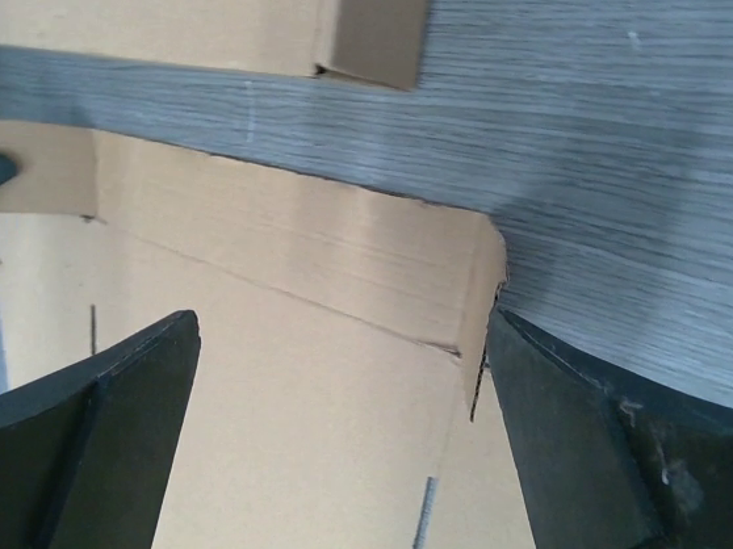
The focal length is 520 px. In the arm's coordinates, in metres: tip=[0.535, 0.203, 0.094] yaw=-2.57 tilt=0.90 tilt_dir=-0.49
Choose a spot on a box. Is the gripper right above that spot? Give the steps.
Box: at (342, 298)
Going straight down, the gripper lands at: (435, 281)
Error right in the picture ≈ -0.046 m
Error up in the picture ≈ -0.013 m
Picture right, in the arm's axes = (cos(yaw), sin(yaw)) = (cos(-2.57), sin(-2.57)) = (-0.841, -0.541)
Picture up, in the arm's axes = (-sin(yaw), cos(yaw)) = (0.541, -0.841)
Move = error right × picture right + error up × picture up = -0.046 × (-0.841, -0.541) + (-0.013) × (0.541, -0.841) = (0.032, 0.036) m
New position = tip + move = (0.535, 0.203) + (0.032, 0.036) = (0.567, 0.239) m
Length of the move = √(0.032² + 0.036²) = 0.048 m
Lined up (within 0.02 m)? 0.048 ≥ 0.02, so no
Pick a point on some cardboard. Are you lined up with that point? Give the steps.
Cardboard: at (301, 5)
Going straight down, the gripper lands at: (435, 281)
Error right in the picture ≈ -0.019 m
Error up in the picture ≈ 0.092 m
Picture right, in the arm's axes = (cos(yaw), sin(yaw)) = (cos(-2.57), sin(-2.57)) = (-0.841, -0.541)
Picture up, in the arm's axes = (-sin(yaw), cos(yaw)) = (0.541, -0.841)
Move = error right × picture right + error up × picture up = -0.019 × (-0.841, -0.541) + 0.092 × (0.541, -0.841) = (0.066, -0.067) m
New position = tip + move = (0.535, 0.203) + (0.066, -0.067) = (0.601, 0.136) m
Length of the move = √(0.066² + (-0.067)²) = 0.094 m
Lined up (within 0.02 m)? 0.094 ≥ 0.02, so no
